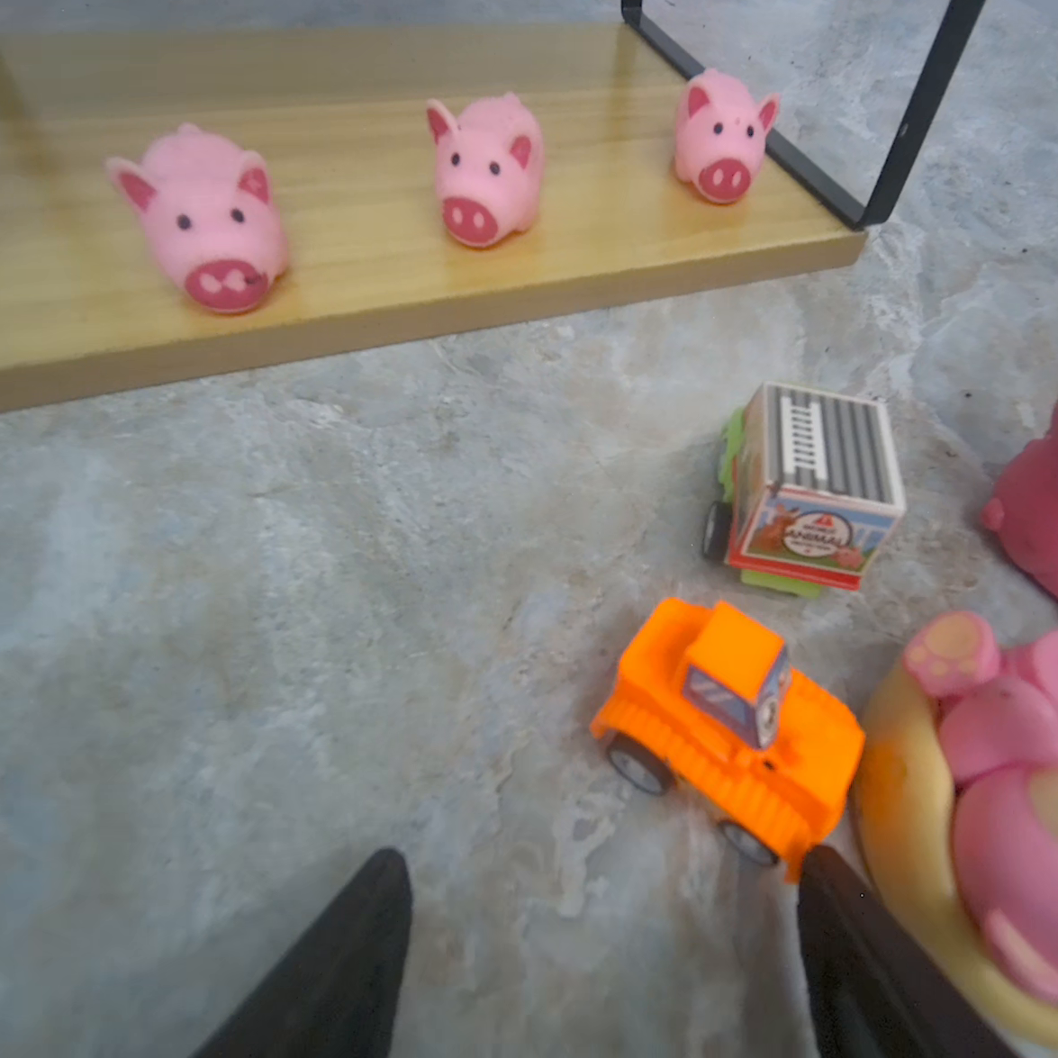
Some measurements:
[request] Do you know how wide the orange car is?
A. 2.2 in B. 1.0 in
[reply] B.
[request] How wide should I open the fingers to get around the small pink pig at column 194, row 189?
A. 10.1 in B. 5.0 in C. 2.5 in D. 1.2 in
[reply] D.
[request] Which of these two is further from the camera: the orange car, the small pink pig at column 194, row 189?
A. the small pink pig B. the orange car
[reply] A.
